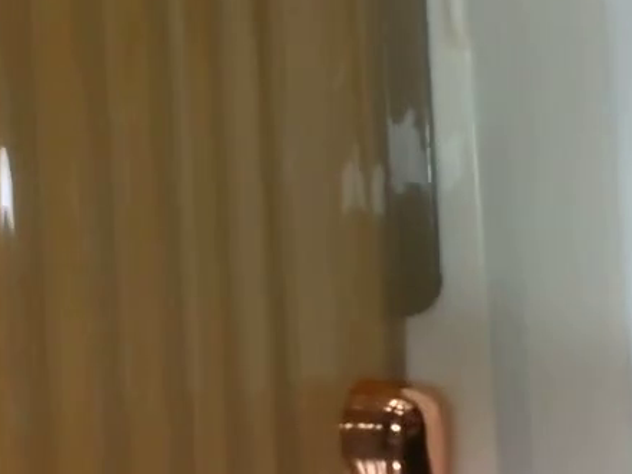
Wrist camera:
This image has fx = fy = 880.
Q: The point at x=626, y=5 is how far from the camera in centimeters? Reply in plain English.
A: The depth is 24.7 cm.
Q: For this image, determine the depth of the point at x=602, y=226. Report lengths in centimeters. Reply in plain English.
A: 24.0 cm, roughly.
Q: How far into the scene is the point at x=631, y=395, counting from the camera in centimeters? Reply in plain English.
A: Approximately 24.2 cm.
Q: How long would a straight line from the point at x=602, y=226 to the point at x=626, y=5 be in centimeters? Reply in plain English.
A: That's roughly 6.4 cm.
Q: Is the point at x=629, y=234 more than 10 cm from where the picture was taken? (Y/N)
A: Y
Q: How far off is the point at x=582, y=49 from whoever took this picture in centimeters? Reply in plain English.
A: 24.3 cm, roughly.
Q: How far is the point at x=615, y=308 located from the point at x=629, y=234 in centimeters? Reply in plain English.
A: 2.2 cm
